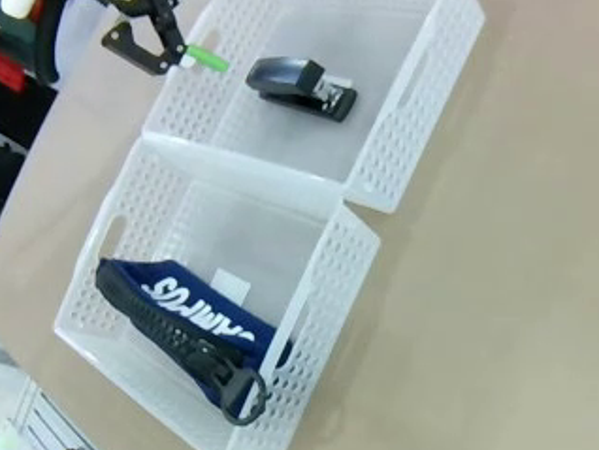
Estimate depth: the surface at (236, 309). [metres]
0.593 m
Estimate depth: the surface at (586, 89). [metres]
0.475 m
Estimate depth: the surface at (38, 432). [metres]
0.997 m
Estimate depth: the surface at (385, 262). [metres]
0.530 m
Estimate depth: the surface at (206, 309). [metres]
0.598 m
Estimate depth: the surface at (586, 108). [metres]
0.469 m
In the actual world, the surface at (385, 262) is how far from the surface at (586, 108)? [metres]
0.195 m
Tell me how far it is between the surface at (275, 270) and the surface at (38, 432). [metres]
0.628 m
